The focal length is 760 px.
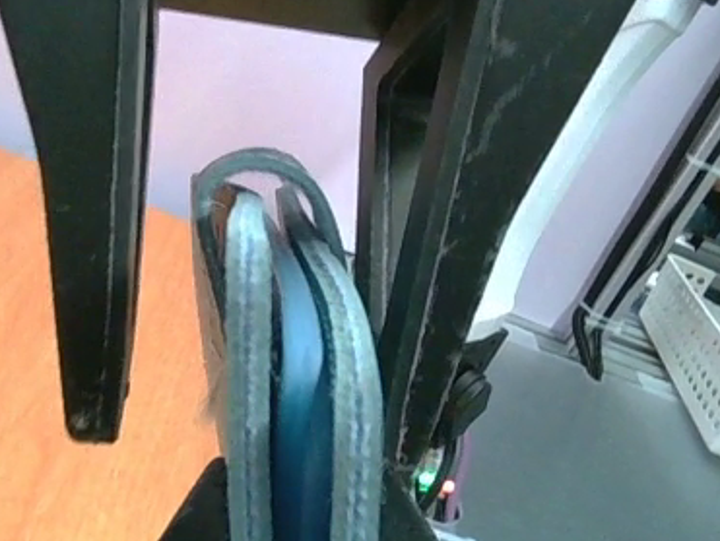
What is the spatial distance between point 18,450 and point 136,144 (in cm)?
38.4

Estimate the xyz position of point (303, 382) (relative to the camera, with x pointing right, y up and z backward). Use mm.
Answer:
(-5, -11, -73)

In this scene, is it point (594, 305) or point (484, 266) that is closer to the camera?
point (484, 266)

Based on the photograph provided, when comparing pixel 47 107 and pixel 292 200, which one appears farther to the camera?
pixel 292 200

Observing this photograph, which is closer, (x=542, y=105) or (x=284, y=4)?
(x=542, y=105)

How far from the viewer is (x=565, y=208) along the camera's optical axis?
2.472 ft

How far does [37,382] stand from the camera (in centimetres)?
45.4

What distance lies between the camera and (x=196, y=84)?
2.211ft

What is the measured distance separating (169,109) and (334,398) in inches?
25.79

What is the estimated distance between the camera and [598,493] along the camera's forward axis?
60.5 cm

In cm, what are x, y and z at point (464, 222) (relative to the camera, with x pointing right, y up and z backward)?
(1.2, 0.6, -8.8)

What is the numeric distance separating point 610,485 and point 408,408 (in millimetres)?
581

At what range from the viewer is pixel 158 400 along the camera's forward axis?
48.7 cm

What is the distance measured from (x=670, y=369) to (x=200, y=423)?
0.55m

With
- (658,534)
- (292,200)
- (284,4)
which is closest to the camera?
(292,200)

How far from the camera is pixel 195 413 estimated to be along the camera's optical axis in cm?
49.2

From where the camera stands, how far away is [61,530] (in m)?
0.38

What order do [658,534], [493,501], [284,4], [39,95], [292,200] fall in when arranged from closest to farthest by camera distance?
[39,95] → [292,200] → [284,4] → [493,501] → [658,534]

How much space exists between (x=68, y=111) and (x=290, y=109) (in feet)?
2.07

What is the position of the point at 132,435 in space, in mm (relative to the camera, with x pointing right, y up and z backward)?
(-138, -100, -454)

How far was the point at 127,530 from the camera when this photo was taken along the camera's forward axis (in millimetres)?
397

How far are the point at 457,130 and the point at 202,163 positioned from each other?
649 millimetres

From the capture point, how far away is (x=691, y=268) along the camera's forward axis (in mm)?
948
